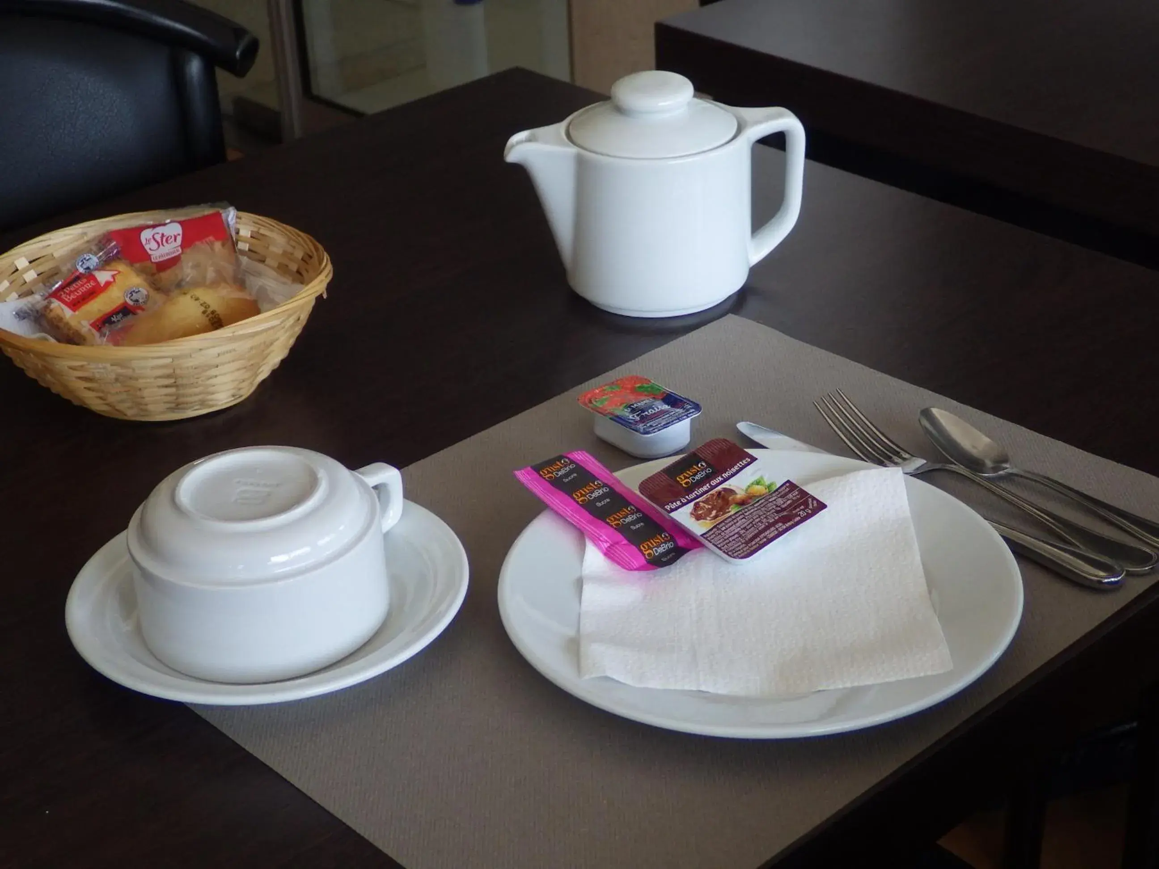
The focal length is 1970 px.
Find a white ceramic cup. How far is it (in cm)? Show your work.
Location: (262, 562)
Edge pixels: (137, 609), (401, 511)
Size in pixels = sqrt((401 - 137)**2 + (609 - 511)**2) = 282 px
True size ~ 10.2 cm
Distance from the camera = focal length * true size / size in pixels = 1970 * 10.2 / 282 = 71.3 cm
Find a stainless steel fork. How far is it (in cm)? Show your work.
Location: (1018, 540)
Edge pixels: (814, 403), (1122, 580)
Size in pixels = sqrt((1122 - 814)**2 + (580 - 403)**2) = 355 px
True size ~ 14.6 cm
Distance from the camera = focal length * true size / size in pixels = 1970 * 14.6 / 355 = 81.0 cm
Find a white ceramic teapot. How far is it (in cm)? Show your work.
Location: (657, 194)
Edge pixels: (504, 157), (799, 198)
Size in pixels = sqrt((799 - 504)**2 + (198 - 157)**2) = 298 px
True size ~ 14.6 cm
Distance from the camera = focal length * true size / size in pixels = 1970 * 14.6 / 298 = 96.5 cm
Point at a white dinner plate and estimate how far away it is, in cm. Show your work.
Location: (948, 570)
Edge pixels: (508, 630), (1018, 607)
Size in pixels = sqrt((1018 - 508)**2 + (630 - 607)**2) = 511 px
True size ~ 19.3 cm
Distance from the camera = focal length * true size / size in pixels = 1970 * 19.3 / 511 = 74.4 cm
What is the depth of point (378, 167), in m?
1.209
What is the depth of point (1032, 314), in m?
0.987
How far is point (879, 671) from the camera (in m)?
0.721
